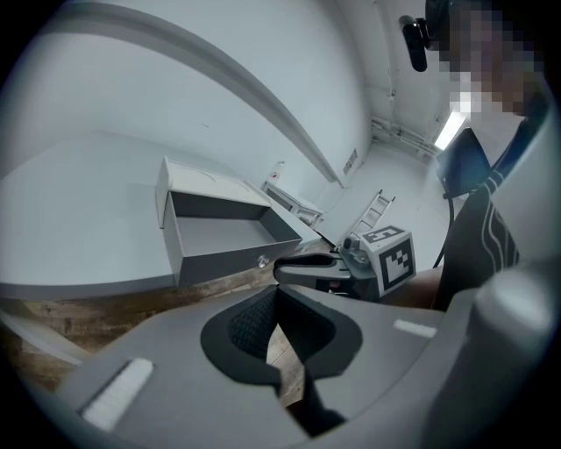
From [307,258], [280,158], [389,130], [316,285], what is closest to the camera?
[316,285]

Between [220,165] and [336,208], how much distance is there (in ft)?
9.810

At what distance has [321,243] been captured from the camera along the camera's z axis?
9.770ft

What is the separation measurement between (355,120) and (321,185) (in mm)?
1306

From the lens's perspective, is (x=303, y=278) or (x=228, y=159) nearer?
(x=303, y=278)

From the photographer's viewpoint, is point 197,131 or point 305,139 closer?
point 197,131

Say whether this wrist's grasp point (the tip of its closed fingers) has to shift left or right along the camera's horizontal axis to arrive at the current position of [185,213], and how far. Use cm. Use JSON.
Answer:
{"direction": "left", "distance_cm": 17.6}

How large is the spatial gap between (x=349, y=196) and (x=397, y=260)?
343.3 centimetres

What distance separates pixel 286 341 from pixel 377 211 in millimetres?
3065

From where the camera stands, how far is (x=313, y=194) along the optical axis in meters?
2.425

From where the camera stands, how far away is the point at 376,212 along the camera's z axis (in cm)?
265.1

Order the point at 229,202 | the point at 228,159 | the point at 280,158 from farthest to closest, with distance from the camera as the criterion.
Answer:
the point at 280,158
the point at 228,159
the point at 229,202

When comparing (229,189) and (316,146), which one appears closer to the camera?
(229,189)

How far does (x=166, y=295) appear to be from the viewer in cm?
57.3

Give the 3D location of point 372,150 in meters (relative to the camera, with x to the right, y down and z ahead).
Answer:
(2.369, -1.908, 2.738)

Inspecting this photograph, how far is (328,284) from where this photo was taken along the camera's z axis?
14.6cm

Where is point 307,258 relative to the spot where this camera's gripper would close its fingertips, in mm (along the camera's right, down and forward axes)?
(35, 2, 100)

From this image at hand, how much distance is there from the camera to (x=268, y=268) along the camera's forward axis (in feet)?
4.358

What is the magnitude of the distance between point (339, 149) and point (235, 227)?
2.258m

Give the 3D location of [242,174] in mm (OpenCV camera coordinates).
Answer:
(-377, -487, 1226)

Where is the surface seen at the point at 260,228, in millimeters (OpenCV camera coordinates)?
(-52, 10, 337)

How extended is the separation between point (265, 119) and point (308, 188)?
1.393 m

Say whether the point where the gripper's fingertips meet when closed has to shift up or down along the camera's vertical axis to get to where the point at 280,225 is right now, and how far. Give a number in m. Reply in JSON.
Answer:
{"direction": "up", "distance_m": 0.050}

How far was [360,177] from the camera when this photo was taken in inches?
115.31

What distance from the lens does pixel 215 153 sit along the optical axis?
935 mm

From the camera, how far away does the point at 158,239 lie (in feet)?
0.467

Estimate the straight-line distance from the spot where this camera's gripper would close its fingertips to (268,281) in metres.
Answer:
1.169
